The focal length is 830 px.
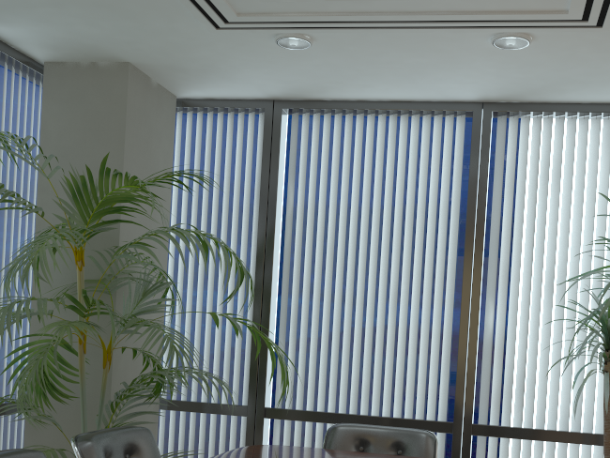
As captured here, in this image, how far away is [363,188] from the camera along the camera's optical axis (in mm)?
6162

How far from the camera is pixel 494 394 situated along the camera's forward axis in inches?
226

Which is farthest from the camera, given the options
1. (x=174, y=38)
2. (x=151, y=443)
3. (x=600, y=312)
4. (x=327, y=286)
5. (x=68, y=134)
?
(x=327, y=286)

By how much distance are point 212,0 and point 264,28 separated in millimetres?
438

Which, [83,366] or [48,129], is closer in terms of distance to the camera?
[83,366]

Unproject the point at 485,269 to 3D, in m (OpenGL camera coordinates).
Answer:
(1.30, -0.29, -5.90)

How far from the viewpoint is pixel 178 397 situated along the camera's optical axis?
20.7 feet

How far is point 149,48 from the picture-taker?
209 inches

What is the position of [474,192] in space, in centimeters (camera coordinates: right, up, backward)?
(119, 25, -584)

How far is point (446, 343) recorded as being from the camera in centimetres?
586

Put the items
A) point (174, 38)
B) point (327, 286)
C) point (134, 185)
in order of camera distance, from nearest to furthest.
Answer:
point (134, 185) → point (174, 38) → point (327, 286)

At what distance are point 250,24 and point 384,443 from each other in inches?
95.6

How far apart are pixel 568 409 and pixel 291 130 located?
2865 mm

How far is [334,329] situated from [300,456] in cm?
208

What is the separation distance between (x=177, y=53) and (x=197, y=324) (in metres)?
2.04

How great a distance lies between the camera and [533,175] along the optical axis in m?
5.86

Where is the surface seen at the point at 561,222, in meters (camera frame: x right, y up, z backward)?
(1.81, 0.05, -5.79)

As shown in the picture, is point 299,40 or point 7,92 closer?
point 299,40

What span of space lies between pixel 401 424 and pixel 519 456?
0.86m

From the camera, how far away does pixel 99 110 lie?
5.64m

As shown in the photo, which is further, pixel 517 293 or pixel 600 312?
pixel 517 293

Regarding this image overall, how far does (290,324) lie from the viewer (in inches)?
243

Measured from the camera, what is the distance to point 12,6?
15.7 ft
